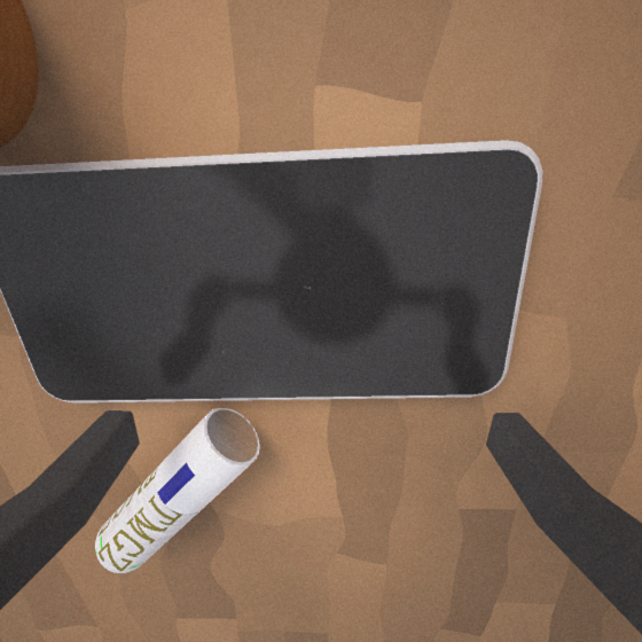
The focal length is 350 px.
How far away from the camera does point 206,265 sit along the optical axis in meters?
0.09

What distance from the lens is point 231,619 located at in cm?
16.6

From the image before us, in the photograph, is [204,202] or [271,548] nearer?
[204,202]

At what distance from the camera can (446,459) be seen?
4.88 inches

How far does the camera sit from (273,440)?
124 millimetres

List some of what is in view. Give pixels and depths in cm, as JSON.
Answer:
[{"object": "phone", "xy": [271, 272], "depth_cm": 9.2}, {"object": "battery", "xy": [178, 490], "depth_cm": 10.6}]

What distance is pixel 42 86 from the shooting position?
8.5cm

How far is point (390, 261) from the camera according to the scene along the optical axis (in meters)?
0.09

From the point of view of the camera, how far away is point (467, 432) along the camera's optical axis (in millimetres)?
119

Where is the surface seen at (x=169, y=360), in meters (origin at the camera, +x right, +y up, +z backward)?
(-0.045, -0.012, -0.103)

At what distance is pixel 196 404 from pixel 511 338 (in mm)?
101

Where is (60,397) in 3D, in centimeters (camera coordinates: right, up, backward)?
(-8.2, -2.4, -11.0)

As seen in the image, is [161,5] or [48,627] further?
[48,627]

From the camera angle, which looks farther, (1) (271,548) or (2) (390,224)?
(1) (271,548)

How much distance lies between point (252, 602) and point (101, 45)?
0.691 feet

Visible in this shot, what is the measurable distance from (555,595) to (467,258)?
16.2 cm

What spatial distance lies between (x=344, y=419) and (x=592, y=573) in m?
0.07

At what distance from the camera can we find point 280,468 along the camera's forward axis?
0.421 ft
